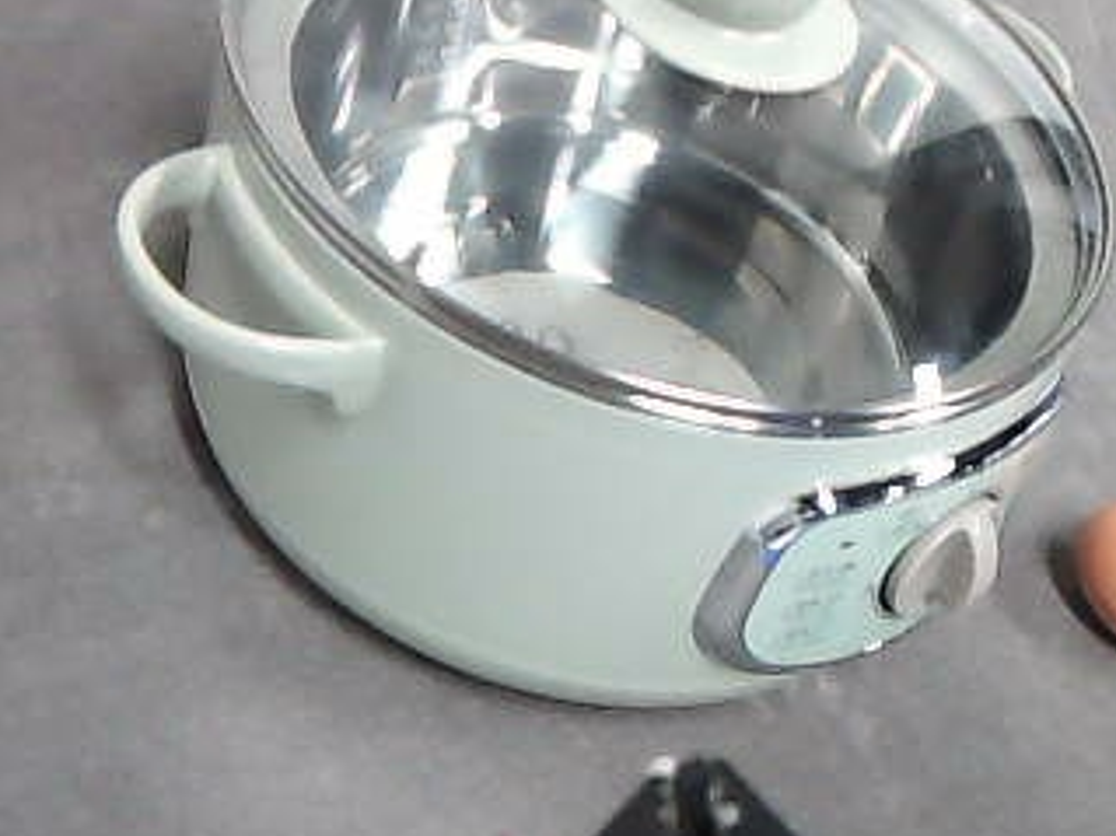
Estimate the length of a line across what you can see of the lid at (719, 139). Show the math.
True size ~ 23.9 cm
Opposite edges: (223, 11), (1107, 240)
Size in the image = sqrt((1107 - 223)**2 + (240 - 11)**2) = 913 px
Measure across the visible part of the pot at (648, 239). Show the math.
True size ~ 21.5 cm
Opposite edges: (210, 116), (1043, 423)
Size in the image = sqrt((1043 - 210)**2 + (423 - 116)**2) = 888 px
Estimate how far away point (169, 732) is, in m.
0.413
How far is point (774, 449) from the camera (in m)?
0.349
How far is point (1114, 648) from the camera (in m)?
0.520
